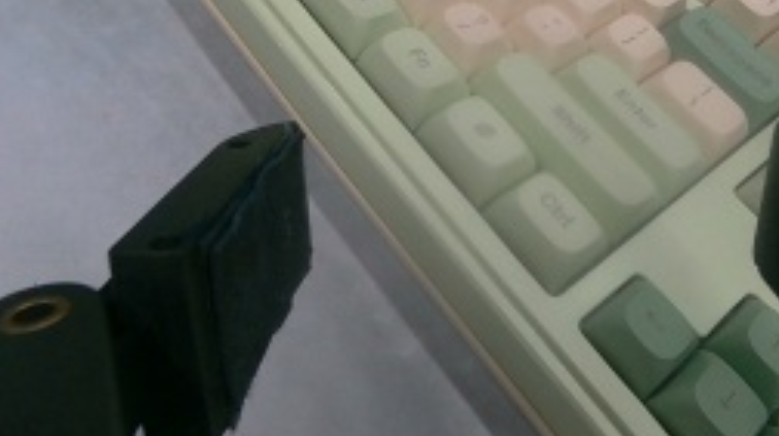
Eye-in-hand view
To grasp the green key at column 638, row 332, the gripper must open about 1.7 centimetres.
Seen from the camera, the keyboard at column 533, row 54 lies at a depth of 16.9 centimetres.
Relative to the camera, the green key at column 638, row 332 sits at a depth of 12.9 centimetres.
